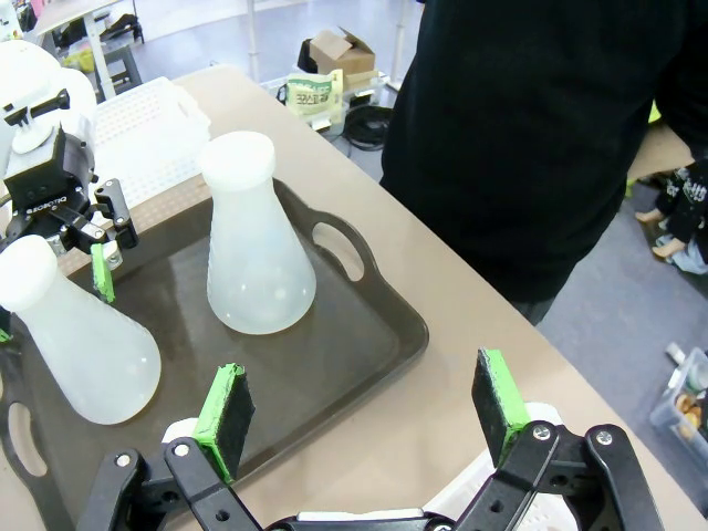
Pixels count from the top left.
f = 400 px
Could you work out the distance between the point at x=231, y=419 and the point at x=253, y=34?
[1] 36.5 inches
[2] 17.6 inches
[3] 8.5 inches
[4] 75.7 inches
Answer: 4
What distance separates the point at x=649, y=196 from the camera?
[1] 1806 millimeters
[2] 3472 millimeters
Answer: 1
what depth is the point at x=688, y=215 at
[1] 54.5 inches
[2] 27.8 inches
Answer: 1
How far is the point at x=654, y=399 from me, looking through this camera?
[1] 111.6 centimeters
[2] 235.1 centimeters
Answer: 1
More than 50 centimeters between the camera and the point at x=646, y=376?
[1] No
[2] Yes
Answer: 2
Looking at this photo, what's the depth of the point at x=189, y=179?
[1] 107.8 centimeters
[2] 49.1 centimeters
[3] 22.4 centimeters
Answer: 2
